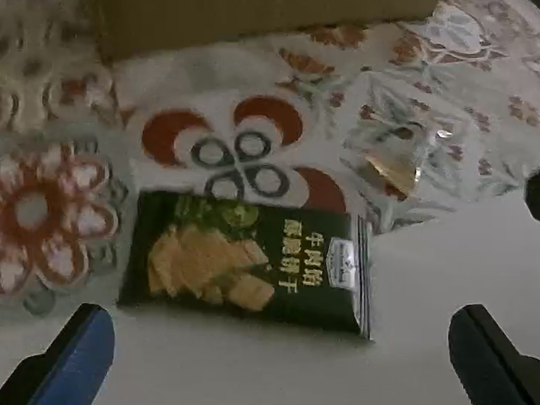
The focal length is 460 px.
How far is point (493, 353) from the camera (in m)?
0.085
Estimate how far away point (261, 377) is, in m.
0.145
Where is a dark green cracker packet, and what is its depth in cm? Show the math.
Pixel: (201, 251)
Endpoints: (131, 245), (367, 277)
Size in the image = √((367 − 131)² + (277 − 245)²) = 238 px
Actual size ≈ 8.8 cm
Distance = focal length × actual size ÷ size in the image = 460 × 8.8 ÷ 238 = 17.0 cm
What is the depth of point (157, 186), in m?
0.188
